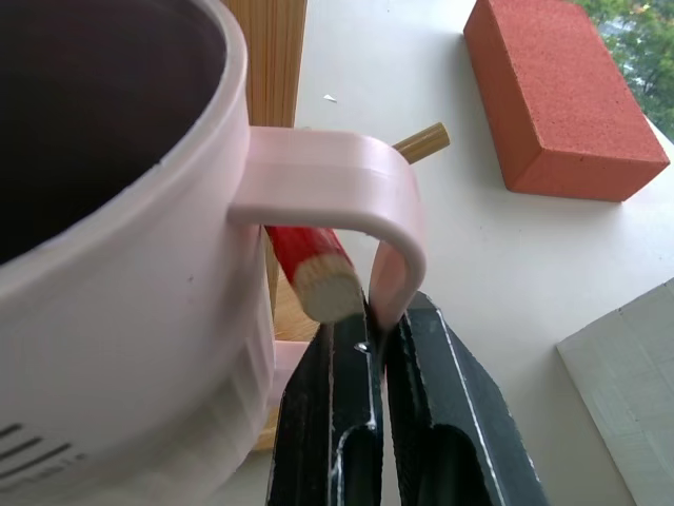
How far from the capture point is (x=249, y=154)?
0.06 m

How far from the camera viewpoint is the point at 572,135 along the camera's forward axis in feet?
0.96

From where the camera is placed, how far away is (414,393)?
0.06 metres

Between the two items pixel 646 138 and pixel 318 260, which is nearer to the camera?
pixel 318 260

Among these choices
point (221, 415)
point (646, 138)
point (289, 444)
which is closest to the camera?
point (289, 444)

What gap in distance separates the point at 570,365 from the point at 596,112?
0.657 feet

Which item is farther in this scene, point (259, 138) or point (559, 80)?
point (559, 80)

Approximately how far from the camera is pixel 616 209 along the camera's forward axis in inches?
12.78

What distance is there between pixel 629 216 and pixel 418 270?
13.39 inches

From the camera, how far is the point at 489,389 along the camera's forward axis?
0.211ft

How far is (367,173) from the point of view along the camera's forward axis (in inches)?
2.47

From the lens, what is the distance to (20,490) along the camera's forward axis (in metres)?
0.06

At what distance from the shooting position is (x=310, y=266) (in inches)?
2.73

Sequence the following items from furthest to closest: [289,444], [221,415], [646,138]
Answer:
1. [646,138]
2. [221,415]
3. [289,444]

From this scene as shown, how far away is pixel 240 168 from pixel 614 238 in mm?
333

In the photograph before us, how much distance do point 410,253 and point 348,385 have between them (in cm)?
2.2

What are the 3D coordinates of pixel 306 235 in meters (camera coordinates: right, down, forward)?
(-0.004, -0.003, 0.071)

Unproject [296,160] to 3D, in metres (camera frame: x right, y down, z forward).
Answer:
(-0.005, -0.014, 0.064)

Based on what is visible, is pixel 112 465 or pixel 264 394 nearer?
pixel 112 465

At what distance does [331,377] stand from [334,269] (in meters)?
0.02

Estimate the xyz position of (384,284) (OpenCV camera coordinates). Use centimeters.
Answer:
(0.9, 0.5, 7.3)

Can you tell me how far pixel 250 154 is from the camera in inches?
2.52
